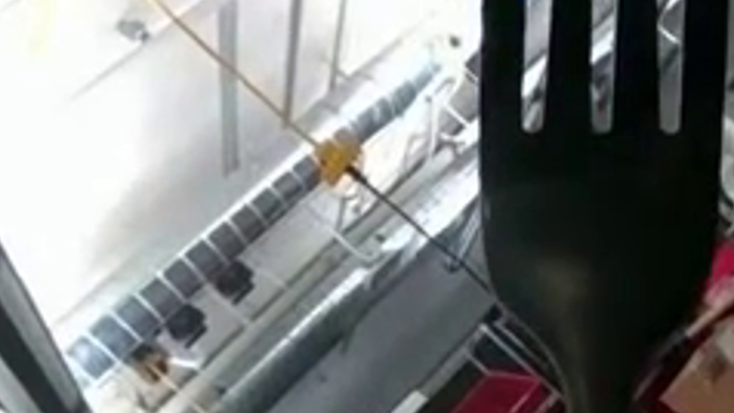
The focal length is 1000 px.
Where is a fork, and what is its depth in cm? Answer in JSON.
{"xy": [596, 195], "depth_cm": 10.0}
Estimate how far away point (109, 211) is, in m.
3.824
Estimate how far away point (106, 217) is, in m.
3.838
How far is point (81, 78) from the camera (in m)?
3.208
